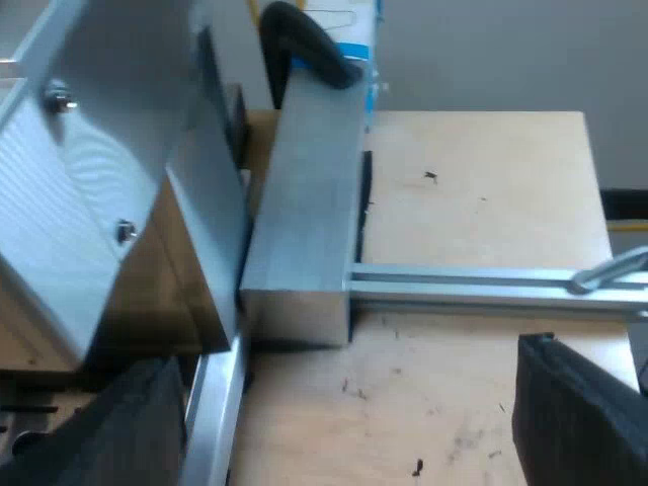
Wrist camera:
[INFO] further back: the bare wooden tabletop at (466, 203) or the metal block at (304, 223): The bare wooden tabletop.
[INFO] distance the point at (336, 77) to the bare wooden tabletop at (466, 203): 6.9in.
[INFO] closer to camera (the slanted metal bracket at (101, 162) vs the rail at (476, 284)): The slanted metal bracket.
